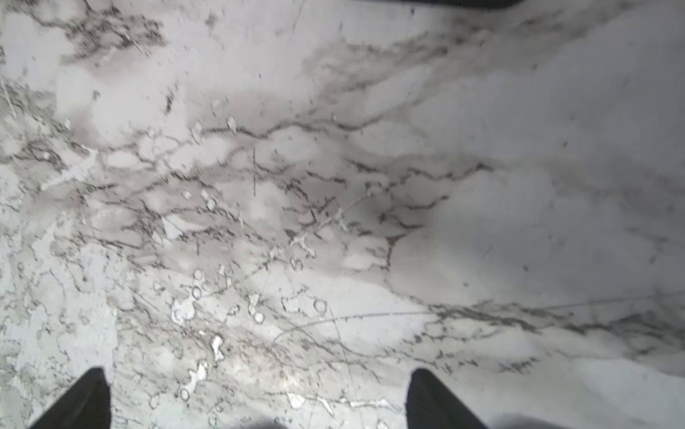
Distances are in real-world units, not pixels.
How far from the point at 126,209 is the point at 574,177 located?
18.8 centimetres

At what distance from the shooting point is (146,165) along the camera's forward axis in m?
0.175

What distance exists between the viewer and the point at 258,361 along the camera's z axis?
172 millimetres

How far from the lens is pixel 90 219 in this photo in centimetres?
18.4

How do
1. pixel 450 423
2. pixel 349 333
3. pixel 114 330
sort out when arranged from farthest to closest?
1. pixel 114 330
2. pixel 349 333
3. pixel 450 423

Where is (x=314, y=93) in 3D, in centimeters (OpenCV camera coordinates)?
(-1.2, -4.7, 15.7)

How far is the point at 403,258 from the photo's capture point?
15.6 centimetres

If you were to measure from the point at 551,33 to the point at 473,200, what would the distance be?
5.7 cm

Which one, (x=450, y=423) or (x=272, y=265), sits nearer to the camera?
(x=450, y=423)

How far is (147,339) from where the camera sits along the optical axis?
183mm

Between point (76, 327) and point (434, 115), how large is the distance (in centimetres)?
20.7

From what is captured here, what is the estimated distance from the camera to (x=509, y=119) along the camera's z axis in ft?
0.476

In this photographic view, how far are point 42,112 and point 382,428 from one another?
228 millimetres

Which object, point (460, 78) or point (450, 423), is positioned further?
point (460, 78)

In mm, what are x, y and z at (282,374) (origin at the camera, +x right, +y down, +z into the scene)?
(-27, 64, 170)

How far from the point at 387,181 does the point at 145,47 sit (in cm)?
13.3

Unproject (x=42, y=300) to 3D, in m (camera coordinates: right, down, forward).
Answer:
(-0.173, 0.048, 0.196)

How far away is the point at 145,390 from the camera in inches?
7.30

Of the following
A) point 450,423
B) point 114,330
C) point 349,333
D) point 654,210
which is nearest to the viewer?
point 450,423

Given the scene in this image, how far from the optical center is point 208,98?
0.165 metres

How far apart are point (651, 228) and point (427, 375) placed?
0.300ft

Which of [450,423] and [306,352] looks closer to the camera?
[450,423]

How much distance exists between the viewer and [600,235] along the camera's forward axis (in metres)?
0.144
